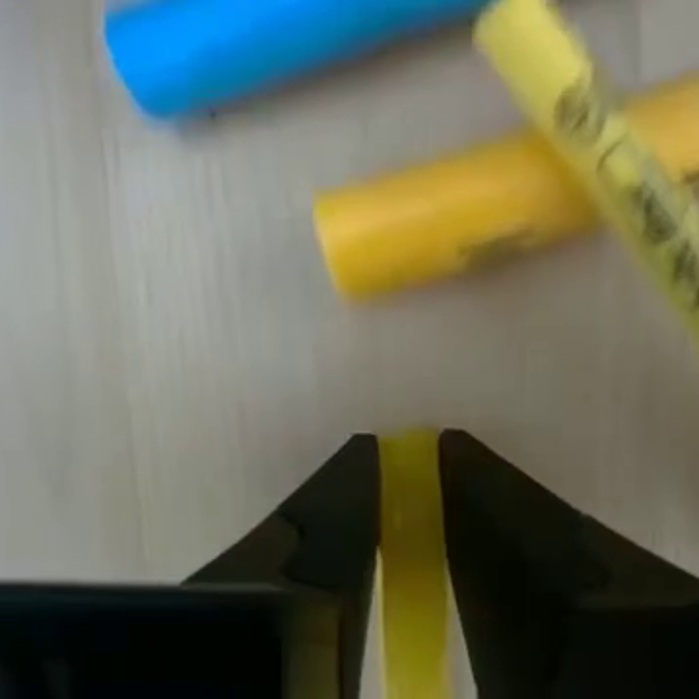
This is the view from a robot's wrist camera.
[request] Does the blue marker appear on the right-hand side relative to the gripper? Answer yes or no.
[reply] no
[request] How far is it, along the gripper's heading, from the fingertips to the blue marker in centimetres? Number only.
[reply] 0.6
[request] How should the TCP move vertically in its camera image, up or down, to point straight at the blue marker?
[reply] up
